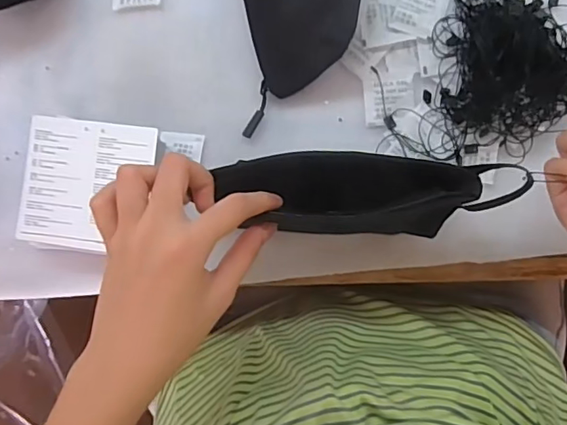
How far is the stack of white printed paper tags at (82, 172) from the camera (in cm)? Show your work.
Opposite edges: (95, 121), (78, 251)
Real span ≈ 10.2 cm
Span in the image = √((95 − 78)² + (251 − 121)²) = 131 px
Focal length ≈ 530 px
Distance from the camera = focal length × real span ÷ span in the image = 530 × 10.2 ÷ 131 = 41.3 cm
